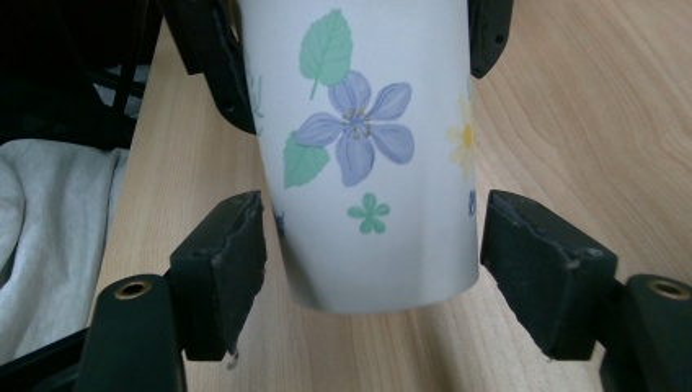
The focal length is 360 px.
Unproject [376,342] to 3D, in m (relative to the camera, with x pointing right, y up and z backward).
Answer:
(0.013, -0.063, -0.153)

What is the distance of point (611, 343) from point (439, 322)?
0.096 m

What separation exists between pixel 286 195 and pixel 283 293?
0.368 feet

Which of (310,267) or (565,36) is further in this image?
(565,36)

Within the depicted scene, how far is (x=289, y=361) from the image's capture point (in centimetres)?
15.5

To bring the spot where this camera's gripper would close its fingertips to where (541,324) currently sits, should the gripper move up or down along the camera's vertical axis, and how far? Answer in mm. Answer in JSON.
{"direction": "down", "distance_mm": 20}

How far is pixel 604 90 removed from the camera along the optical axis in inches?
7.91

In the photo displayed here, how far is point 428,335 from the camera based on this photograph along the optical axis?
0.494 ft

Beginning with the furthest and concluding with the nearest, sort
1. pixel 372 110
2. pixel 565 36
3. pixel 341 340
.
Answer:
1. pixel 565 36
2. pixel 341 340
3. pixel 372 110

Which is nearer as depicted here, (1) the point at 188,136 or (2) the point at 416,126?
(2) the point at 416,126

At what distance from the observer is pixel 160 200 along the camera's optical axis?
217 mm

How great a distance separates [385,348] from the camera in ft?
0.496

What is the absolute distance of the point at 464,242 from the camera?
0.245 ft

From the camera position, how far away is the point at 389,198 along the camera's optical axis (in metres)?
0.067

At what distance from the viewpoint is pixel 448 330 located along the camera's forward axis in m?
0.150

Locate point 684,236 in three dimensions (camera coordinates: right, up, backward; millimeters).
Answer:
(148, -18, -153)

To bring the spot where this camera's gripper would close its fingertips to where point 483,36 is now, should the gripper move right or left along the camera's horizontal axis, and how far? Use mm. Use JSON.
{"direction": "right", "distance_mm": 31}

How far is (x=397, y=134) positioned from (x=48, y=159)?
299 millimetres

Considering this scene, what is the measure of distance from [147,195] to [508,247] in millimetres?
214

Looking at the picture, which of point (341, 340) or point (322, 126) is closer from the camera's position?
point (322, 126)

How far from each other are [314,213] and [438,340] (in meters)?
0.109

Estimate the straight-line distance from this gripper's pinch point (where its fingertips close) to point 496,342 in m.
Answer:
0.083

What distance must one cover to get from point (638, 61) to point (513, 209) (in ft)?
0.673

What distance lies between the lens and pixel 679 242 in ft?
0.499

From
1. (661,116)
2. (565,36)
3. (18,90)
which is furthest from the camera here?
(18,90)

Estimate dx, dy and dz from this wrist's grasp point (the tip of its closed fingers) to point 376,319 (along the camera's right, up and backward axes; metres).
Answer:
(0.005, -0.049, -0.046)

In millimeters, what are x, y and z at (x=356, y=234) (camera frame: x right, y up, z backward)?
(2, -7, -67)
